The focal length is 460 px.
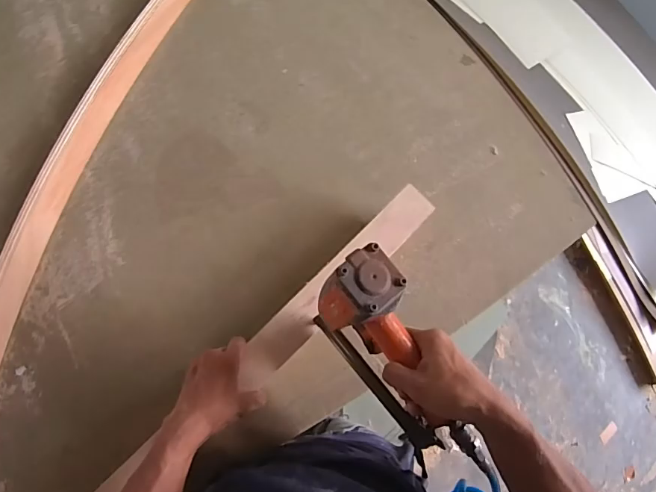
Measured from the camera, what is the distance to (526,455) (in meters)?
0.377

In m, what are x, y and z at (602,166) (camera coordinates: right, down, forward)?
(1.099, -0.329, 1.598)

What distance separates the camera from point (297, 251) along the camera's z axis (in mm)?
656

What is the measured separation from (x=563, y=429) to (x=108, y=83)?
64.97 inches

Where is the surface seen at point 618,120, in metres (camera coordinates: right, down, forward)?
(1.260, -0.557, 1.664)

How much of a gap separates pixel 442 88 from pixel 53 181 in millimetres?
653

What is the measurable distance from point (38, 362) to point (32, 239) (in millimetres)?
184

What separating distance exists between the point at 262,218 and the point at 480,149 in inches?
14.79

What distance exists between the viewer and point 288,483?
41.4 cm

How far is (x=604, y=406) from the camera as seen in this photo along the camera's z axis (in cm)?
140.2

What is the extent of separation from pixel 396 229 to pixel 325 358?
204 millimetres

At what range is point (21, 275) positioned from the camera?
0.574 m

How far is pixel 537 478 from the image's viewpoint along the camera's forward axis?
370mm

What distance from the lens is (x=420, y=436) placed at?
0.508 metres

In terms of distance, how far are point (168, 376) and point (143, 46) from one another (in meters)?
0.535

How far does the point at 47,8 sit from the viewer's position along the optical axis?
2.304 feet

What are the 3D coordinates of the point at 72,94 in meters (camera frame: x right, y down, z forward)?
(-0.447, -0.276, 0.697)

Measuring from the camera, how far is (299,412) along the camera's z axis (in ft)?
1.959
